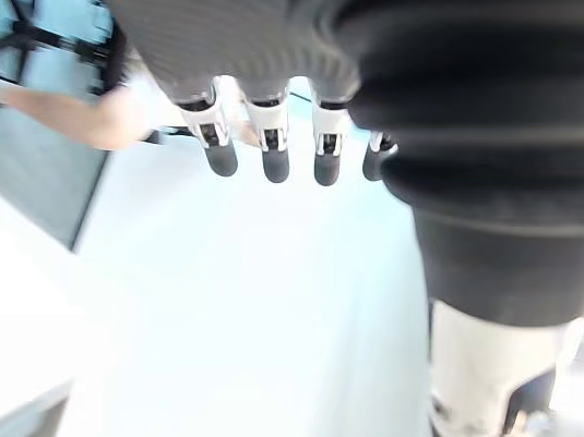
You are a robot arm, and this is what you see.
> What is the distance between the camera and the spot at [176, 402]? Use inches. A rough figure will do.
56
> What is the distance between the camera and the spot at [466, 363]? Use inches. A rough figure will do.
3
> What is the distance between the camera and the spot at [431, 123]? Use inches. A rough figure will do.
2
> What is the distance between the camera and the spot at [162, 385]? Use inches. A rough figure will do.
58
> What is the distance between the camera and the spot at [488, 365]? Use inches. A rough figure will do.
3
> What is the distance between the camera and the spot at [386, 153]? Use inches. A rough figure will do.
6
